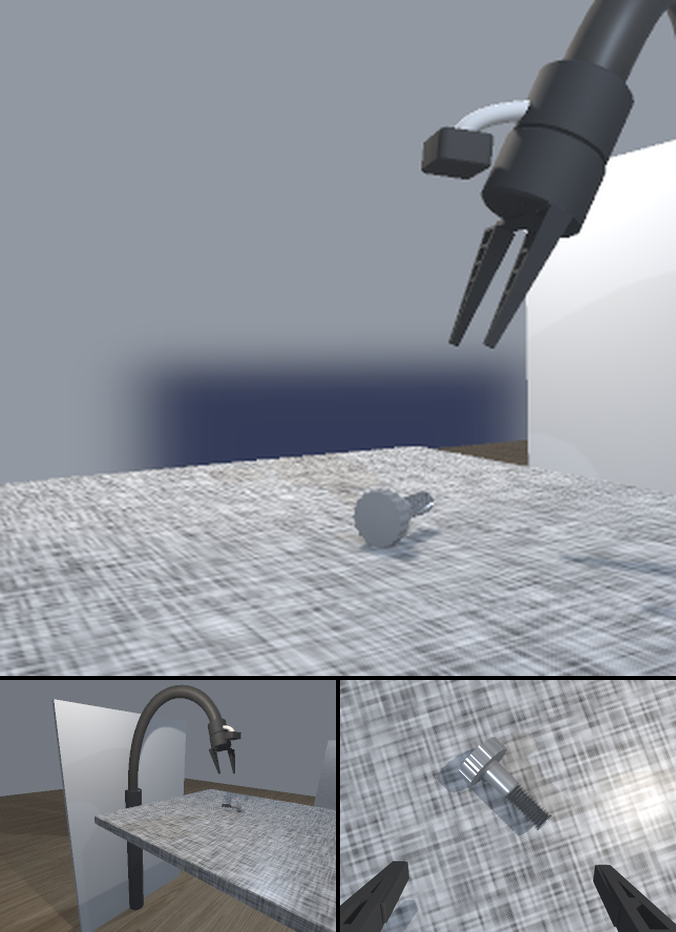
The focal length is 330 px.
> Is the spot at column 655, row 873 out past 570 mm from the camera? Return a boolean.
False
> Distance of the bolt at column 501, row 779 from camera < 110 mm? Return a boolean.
False
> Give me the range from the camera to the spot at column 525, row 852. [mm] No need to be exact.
256 mm
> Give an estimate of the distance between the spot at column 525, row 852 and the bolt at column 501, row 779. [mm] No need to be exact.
62 mm
